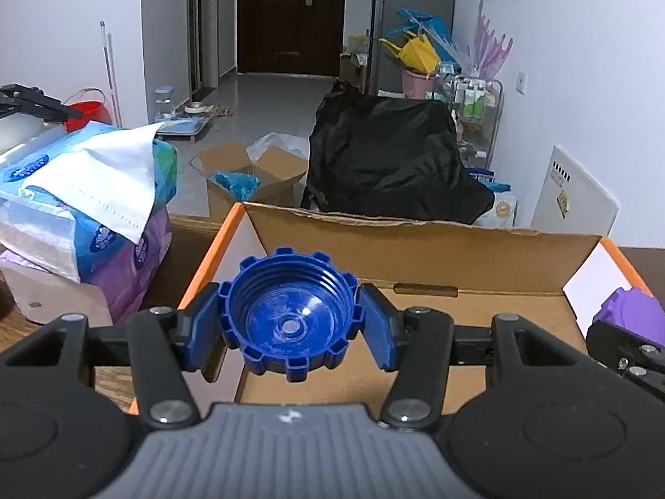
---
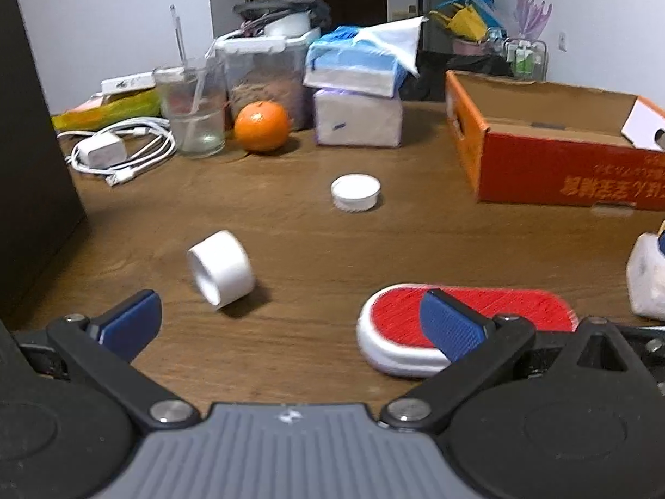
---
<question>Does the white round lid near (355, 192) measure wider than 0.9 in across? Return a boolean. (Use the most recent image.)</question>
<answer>True</answer>
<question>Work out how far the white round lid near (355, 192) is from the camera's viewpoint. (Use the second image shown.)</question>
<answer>13.8 in.</answer>
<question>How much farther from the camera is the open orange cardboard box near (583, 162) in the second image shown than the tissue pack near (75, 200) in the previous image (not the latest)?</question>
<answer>2.7 in.</answer>
